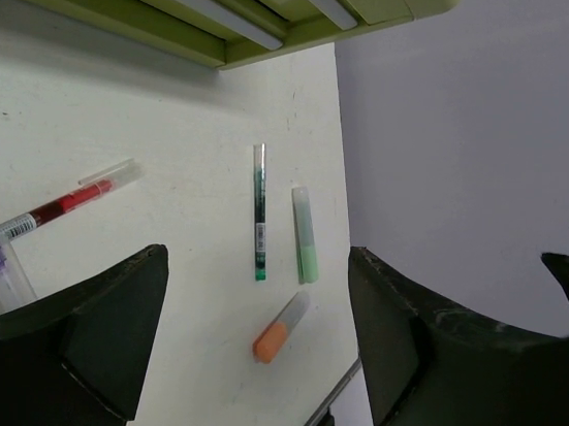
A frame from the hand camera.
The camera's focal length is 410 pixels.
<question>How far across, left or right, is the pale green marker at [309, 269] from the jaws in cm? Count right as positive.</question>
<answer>+5.2</answer>
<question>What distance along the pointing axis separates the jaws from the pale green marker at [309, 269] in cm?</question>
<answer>17.6</answer>
